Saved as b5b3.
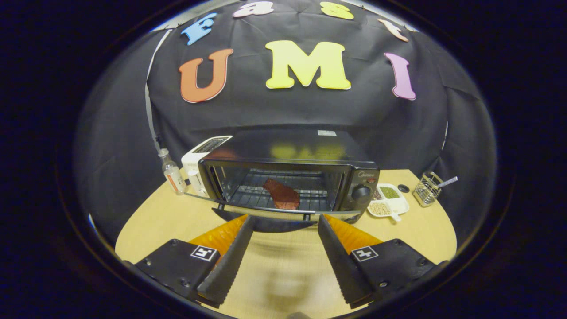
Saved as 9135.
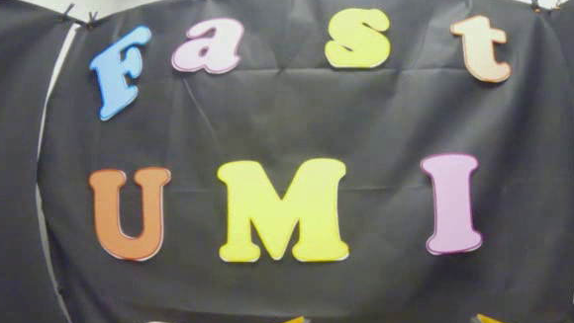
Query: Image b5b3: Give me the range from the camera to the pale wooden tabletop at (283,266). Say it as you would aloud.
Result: twenty-one centimetres
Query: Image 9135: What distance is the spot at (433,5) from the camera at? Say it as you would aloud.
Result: eighty-four centimetres
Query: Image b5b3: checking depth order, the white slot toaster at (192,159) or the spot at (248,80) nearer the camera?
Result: the white slot toaster at (192,159)
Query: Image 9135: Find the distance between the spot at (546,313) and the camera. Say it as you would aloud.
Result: sixty centimetres
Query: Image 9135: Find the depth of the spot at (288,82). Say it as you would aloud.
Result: eighty-nine centimetres
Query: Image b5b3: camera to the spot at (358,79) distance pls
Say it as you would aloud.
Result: forty-five centimetres
